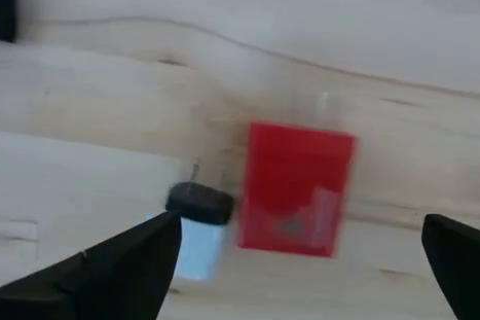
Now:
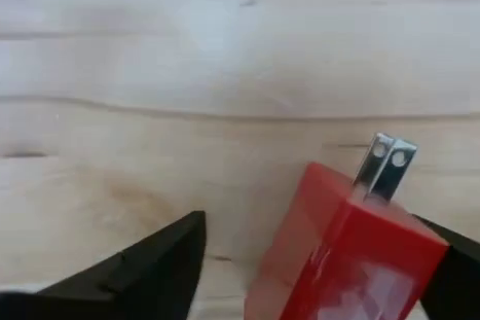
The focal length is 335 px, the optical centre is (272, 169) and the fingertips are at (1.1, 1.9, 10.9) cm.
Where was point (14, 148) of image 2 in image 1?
[166, 57]
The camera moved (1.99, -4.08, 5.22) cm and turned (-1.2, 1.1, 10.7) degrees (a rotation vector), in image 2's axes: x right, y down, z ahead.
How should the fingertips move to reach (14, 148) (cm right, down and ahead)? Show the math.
Same point in image 1: (166, 57)
Lens distortion: small
Corrected for the turn = (166, 57) rotated by (1.2, -1.1, -10.7) degrees = (138, 71)
Shift in x = 138 - 14 = 124 px
Pixels from centre = 138 - 272 = -134 px
Depth = (focal length · move right - pixels from centre · move ahead) / shift = (335 · 1.99 - (-134) · 5.22) / 124 = (666.65 - (-699.48)) / 124 = 1366.13 / 124 = 11.0 cm
Right of the camera = (x - centre x) · depth / focal length = (14 - 272) · 11.0 / 335 = -8.5 cm
Down from the camera = (y - centre y) · depth / focal length = (148 - 169) · 11.0 / 335 = -0.7 cm
Offset = (right, down, depth) - fingertips = (-8.5, -0.7, 11.0) - (1.1, 1.9, 10.9) = (-9.6, -2.6, 0.1) cm
Would closing now pinch that exact spot? no
